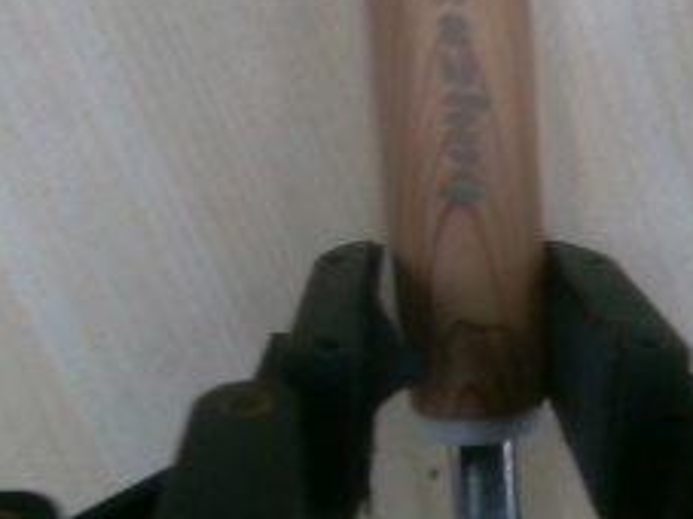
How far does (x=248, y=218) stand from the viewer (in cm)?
12.1

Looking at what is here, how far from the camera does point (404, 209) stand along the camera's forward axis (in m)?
0.089

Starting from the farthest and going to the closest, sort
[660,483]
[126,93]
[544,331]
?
[126,93] → [544,331] → [660,483]

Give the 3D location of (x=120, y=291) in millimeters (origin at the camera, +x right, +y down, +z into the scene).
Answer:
(-42, 6, 127)

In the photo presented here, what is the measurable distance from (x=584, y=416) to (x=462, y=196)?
3.1 cm

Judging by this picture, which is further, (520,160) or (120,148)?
(120,148)

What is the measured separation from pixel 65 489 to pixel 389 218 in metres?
0.093

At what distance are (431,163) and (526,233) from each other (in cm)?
1.5

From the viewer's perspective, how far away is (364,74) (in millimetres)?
112

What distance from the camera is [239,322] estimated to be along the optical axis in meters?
0.125

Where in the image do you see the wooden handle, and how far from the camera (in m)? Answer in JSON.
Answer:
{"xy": [462, 114], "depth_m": 0.083}

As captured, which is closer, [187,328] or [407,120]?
[407,120]

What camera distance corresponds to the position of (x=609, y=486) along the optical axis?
0.231 ft

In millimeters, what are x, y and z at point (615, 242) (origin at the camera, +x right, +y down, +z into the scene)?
(47, -3, 113)

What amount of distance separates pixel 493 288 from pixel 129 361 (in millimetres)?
77

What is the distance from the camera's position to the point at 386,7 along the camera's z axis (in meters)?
0.088

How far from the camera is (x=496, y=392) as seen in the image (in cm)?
8.6

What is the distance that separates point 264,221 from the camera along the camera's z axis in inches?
4.74
